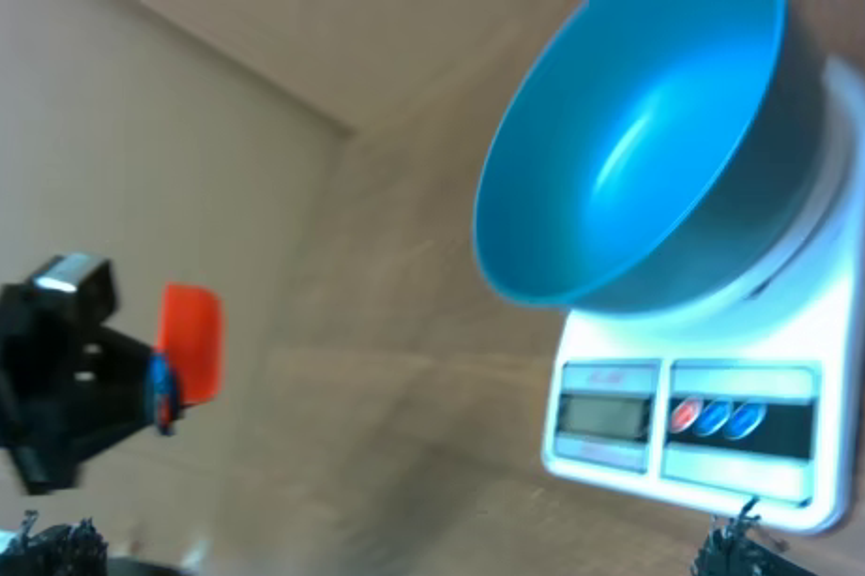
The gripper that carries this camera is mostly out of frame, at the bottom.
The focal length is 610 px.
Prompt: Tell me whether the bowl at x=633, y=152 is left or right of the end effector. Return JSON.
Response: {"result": "right"}

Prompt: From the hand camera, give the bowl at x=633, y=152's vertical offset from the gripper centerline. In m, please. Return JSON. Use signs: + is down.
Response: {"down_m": -0.024}

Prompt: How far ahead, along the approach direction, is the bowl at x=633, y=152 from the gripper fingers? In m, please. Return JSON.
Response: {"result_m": 0.271}

